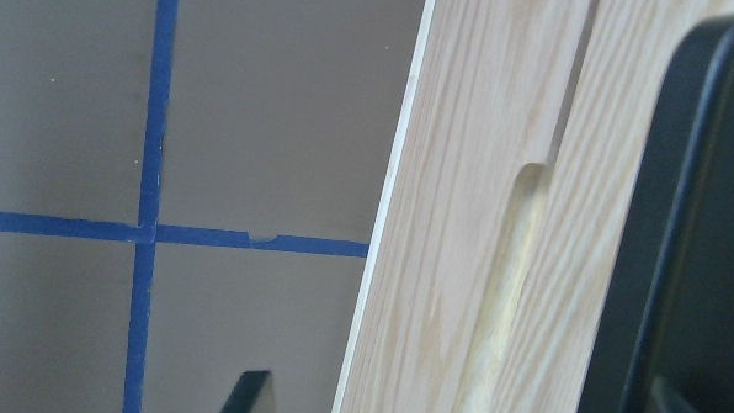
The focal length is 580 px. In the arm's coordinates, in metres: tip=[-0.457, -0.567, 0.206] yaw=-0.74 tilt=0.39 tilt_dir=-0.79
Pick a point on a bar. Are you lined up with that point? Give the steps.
Bar: pixel (665, 260)
Going straight down, the gripper lands at: (300, 243)
Gap right in the picture ≈ 0.029 m
Gap up in the picture ≈ 0.043 m, ignoring height (the point only appears below the landing spot because of the viewpoint)
Picture right, in the arm's axes = (cos(yaw), sin(yaw)) = (cos(-0.74), sin(-0.74)) = (0.738, -0.674)
Picture up, in the arm's axes = (-sin(yaw), cos(yaw)) = (0.674, 0.738)
Move = gap right · picture right + gap up · picture up = 0.029 · (0.738, -0.674) + 0.043 · (0.674, 0.738) = (0.050, 0.012) m
New position = tip + move = (-0.457, -0.567) + (0.050, 0.012) = (-0.407, -0.555) m
Distance to move = √(0.050² + 0.012²) = 0.051 m
Lined up (within 0.02 m)? 0.051 ≥ 0.02, so no
